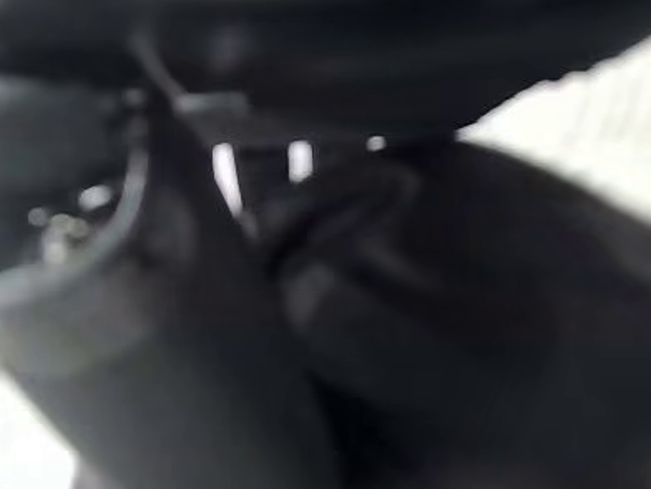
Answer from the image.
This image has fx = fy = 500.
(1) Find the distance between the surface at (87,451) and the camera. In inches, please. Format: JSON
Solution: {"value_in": 2.7}
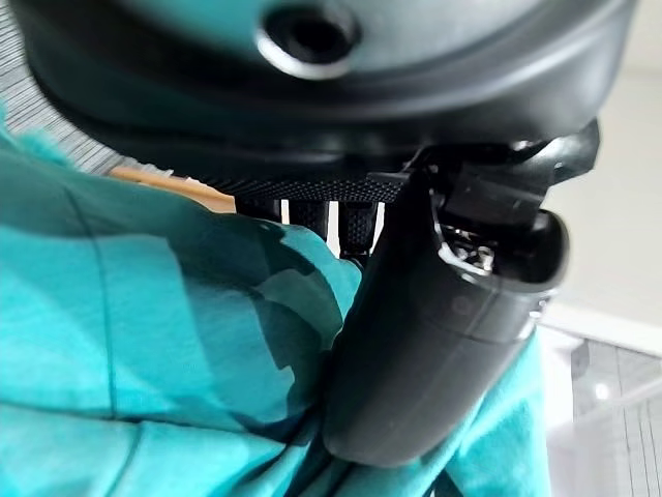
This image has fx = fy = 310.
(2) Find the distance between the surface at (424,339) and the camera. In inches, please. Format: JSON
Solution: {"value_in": 2.7}
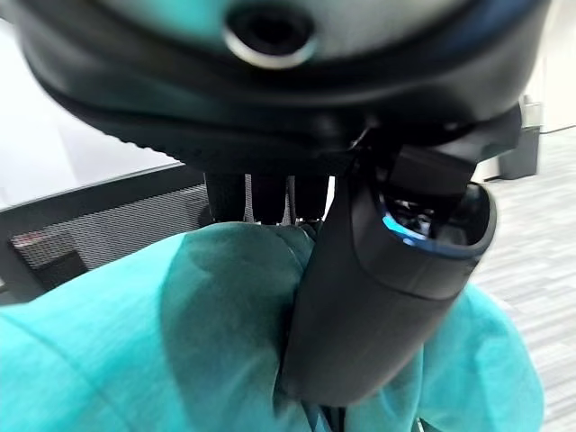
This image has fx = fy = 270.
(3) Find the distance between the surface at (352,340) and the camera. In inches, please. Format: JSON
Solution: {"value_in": 2.8}
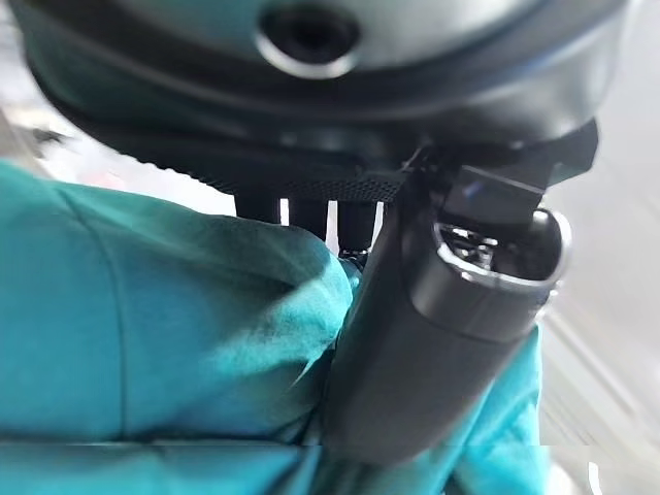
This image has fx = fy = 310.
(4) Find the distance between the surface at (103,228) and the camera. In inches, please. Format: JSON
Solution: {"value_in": 3.2}
